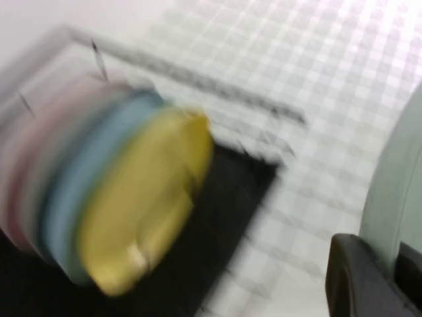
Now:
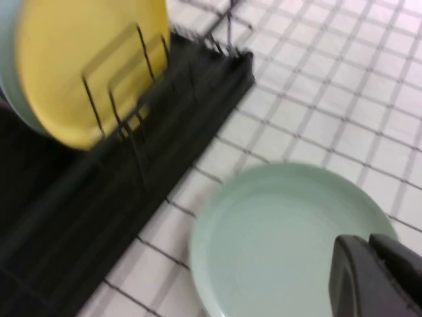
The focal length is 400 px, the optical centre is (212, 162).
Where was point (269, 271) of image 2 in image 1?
out of view
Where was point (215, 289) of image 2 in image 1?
out of view
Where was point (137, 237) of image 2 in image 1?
out of view
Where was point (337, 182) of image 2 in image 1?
hidden
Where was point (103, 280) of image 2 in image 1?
out of view
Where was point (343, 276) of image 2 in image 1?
on the gripper
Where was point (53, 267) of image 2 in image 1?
out of view
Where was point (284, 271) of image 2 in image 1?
out of view
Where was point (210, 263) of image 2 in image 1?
out of view
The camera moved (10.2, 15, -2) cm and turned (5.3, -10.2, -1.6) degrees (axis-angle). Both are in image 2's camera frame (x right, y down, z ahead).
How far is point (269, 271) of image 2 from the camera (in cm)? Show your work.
Same point in image 1: out of view, so can't triangulate
Depth by eye ≈ 36.2 cm
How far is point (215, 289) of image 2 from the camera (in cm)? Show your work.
Same point in image 1: out of view, so can't triangulate
Depth by eye ≈ 35.0 cm
